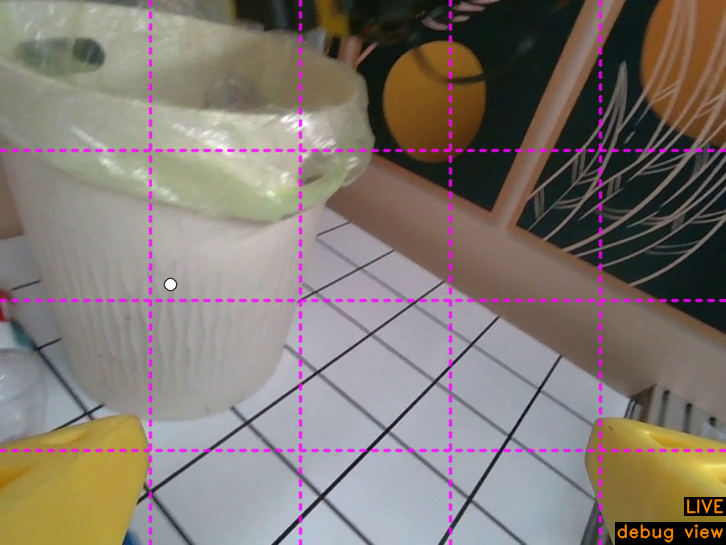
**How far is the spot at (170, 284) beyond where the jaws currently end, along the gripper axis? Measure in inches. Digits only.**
8.0

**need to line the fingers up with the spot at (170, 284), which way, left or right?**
left

